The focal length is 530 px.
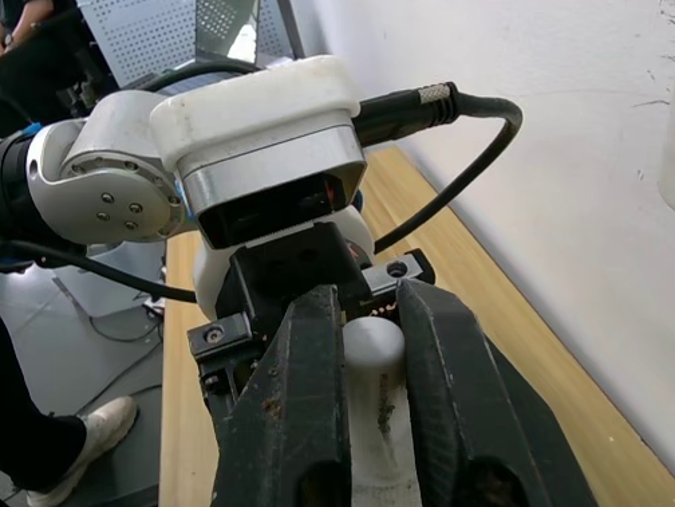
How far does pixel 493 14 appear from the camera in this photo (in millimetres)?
358

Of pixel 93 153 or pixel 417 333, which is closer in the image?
pixel 417 333

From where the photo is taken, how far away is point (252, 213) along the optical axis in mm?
134

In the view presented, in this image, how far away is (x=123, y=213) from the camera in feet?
0.74

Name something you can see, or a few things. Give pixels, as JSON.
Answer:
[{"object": "grey perforated metal panel", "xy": [152, 4]}]

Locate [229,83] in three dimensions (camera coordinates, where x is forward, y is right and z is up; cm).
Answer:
(11.8, -2.5, 3.8)

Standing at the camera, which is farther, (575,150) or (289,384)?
(575,150)

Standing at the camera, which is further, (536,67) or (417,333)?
(536,67)

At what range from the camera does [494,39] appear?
36.6cm

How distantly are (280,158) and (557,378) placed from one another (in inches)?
11.17

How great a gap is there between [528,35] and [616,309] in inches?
7.05

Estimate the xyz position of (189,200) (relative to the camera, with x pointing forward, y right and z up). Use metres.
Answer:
(0.125, -0.036, 0.013)

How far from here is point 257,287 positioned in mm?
141

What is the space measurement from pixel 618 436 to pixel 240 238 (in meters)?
0.27

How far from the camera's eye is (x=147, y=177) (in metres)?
0.22

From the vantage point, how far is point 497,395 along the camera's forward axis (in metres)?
0.07

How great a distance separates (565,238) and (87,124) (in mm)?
307

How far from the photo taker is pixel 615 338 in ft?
1.12
